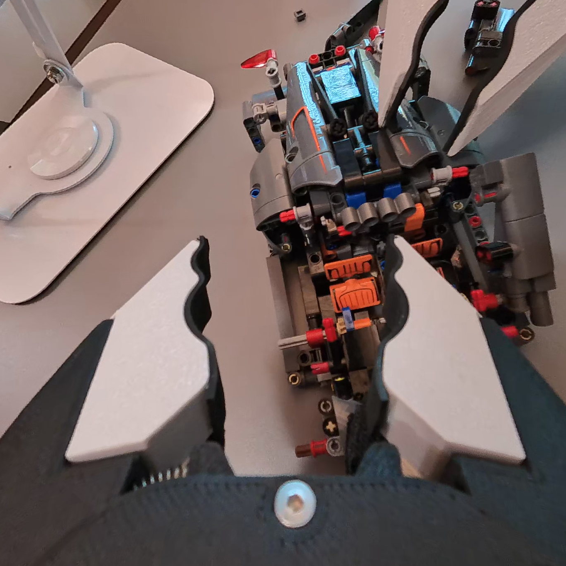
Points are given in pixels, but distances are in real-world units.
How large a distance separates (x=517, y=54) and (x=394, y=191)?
6.3 cm

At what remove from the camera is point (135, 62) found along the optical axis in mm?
304

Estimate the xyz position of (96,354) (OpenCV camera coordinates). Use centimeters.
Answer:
(-4.3, 1.7, 8.2)

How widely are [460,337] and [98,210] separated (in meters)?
0.259

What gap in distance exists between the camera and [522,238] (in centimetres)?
12.6

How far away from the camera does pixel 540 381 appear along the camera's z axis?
0.070 metres

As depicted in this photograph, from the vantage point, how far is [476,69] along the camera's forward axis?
21.3 centimetres

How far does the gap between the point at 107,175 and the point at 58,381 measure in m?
0.233

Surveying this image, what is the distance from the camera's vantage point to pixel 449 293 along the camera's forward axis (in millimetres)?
95

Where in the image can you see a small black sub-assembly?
[486,32]

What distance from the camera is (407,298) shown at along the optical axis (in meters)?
0.094

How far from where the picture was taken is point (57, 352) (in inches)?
8.81

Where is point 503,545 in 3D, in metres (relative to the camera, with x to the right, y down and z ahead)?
(0.030, 0.035, 0.045)

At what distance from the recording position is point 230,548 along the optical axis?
4.6 cm
